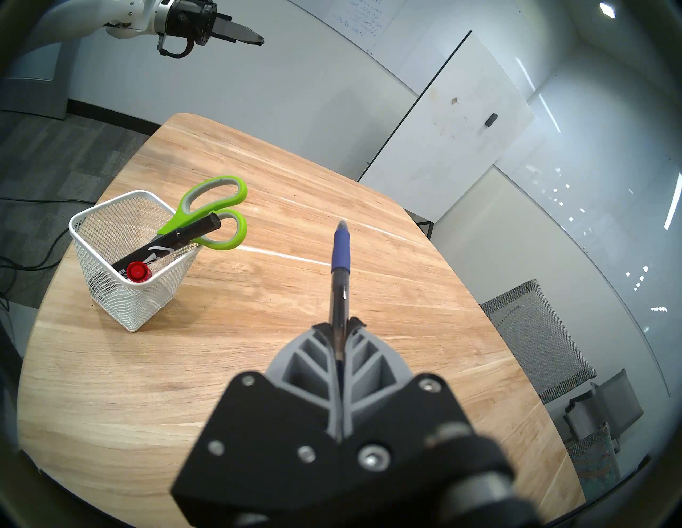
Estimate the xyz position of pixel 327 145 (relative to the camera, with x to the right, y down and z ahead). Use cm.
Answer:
(-9.5, -98.6, 223.3)

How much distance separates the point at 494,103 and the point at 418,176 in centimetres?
90.5

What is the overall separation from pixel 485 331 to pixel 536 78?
118.49 inches

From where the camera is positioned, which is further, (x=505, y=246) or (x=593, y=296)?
(x=505, y=246)

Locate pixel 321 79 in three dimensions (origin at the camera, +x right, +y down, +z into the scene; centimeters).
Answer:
(-12.5, -133.0, 181.2)

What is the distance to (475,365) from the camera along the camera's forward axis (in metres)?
0.604

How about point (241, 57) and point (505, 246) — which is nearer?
point (241, 57)

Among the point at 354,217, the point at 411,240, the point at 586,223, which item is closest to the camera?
the point at 354,217

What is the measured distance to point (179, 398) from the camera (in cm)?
23.8

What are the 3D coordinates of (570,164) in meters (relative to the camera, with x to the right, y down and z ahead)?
(2.165, -0.865, 2.034)

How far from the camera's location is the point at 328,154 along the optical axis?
7.533 ft

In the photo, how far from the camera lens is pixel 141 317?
0.794 feet

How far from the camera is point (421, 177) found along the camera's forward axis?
2.420 meters

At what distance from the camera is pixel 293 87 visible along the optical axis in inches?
71.08

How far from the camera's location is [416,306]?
2.077ft

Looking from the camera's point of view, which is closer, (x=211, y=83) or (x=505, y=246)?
(x=211, y=83)

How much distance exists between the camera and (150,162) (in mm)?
440

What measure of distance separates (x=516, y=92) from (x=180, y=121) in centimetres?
260.5

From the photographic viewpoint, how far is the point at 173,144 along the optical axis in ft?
1.699

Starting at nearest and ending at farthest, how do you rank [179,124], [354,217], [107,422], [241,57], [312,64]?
[107,422]
[179,124]
[354,217]
[241,57]
[312,64]

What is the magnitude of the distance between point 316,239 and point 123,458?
0.488 metres

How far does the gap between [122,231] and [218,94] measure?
1.948 meters

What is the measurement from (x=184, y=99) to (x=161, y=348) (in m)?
2.068
